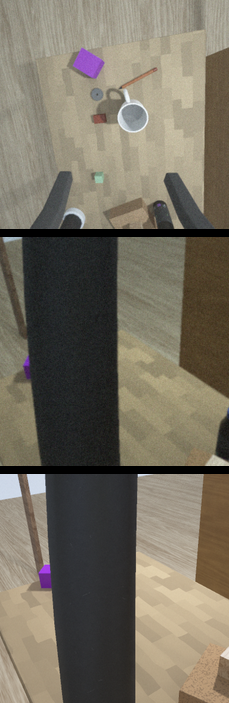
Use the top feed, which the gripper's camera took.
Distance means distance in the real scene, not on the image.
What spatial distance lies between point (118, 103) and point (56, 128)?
0.806 ft

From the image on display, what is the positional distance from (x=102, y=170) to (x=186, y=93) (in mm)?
380

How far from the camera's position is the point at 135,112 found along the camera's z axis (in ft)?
1.442

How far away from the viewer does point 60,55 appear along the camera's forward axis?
433 mm

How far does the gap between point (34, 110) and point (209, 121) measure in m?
1.372

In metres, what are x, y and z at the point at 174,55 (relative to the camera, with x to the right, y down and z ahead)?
(0.172, -0.170, 0.400)

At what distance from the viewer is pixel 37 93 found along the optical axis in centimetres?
113.9

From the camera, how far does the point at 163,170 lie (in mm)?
472

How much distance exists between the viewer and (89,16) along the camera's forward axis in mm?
979

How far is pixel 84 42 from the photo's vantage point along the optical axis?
1.016m

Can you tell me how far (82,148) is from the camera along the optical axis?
48.9cm

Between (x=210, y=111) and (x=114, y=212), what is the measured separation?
849 millimetres

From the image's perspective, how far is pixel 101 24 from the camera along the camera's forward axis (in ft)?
3.221

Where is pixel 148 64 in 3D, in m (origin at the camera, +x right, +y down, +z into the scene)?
(0.102, -0.149, 0.411)

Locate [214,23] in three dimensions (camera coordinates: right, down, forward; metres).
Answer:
(0.646, -0.594, 0.913)

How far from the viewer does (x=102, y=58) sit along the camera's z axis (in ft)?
1.383
